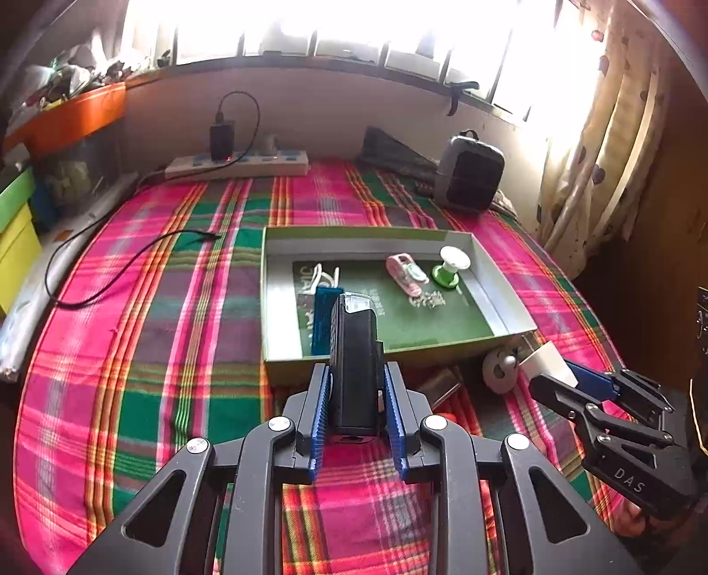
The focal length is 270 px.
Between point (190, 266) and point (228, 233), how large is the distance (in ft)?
0.210

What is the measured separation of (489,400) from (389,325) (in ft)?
0.363

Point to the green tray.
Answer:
(283, 367)

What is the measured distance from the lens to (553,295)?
333 mm

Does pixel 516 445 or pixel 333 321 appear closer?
pixel 516 445

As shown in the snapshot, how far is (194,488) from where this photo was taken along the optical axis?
46 mm

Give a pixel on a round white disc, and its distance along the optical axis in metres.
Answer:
(500, 369), 0.201 metres

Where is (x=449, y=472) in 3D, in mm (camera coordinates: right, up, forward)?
(24, -43, 56)

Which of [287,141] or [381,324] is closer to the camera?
[381,324]

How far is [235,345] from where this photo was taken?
19.5cm

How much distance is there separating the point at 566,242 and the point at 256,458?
0.745 m

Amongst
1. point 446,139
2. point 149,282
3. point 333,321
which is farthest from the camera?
point 446,139

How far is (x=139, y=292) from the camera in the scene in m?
0.207

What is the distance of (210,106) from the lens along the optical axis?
37.3 cm

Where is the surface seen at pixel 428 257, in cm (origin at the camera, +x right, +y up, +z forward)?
(8.9, 5.1, 31.1)

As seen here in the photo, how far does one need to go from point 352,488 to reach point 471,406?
11.4 cm

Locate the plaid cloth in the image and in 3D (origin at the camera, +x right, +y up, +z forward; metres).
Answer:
[146,336], at (-0.174, -0.030, 0.180)

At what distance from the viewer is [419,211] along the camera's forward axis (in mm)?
411

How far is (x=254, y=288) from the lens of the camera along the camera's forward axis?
238mm

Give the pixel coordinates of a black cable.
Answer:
[128,266]

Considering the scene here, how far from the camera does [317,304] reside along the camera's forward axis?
20.0 centimetres
